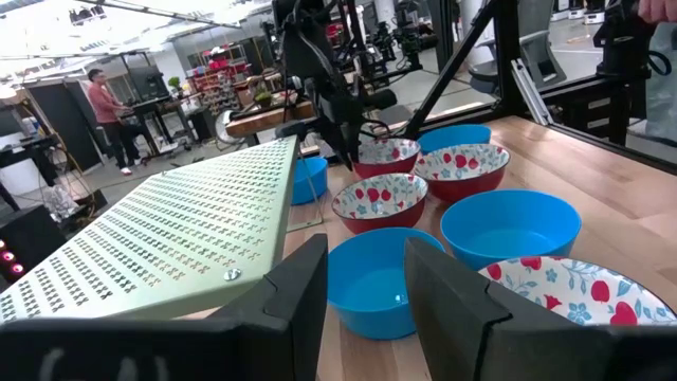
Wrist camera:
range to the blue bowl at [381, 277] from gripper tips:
27.0 cm
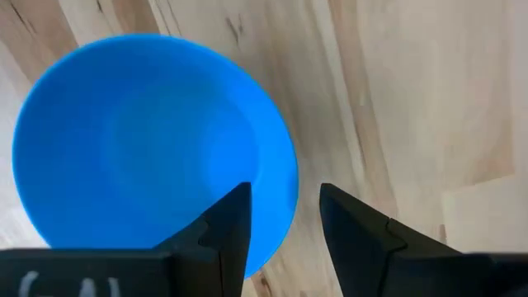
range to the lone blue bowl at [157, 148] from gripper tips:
9.8 cm
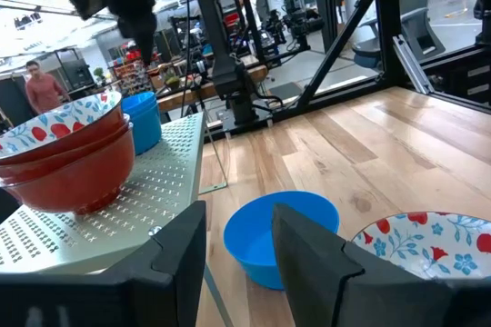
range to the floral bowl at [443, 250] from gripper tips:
21.9 cm
